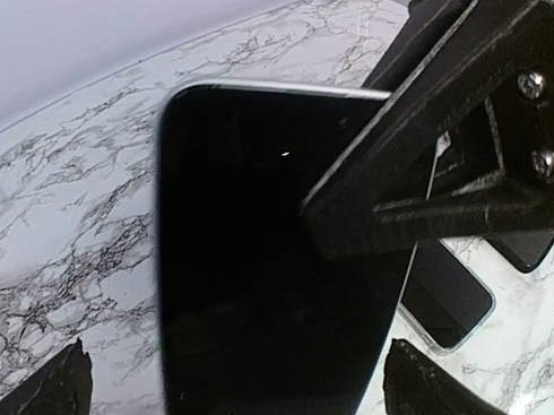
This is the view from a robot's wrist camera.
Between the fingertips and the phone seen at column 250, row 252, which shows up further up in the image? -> the phone seen at column 250, row 252
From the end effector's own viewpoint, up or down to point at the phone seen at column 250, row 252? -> up
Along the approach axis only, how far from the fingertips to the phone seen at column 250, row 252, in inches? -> 0.7 in
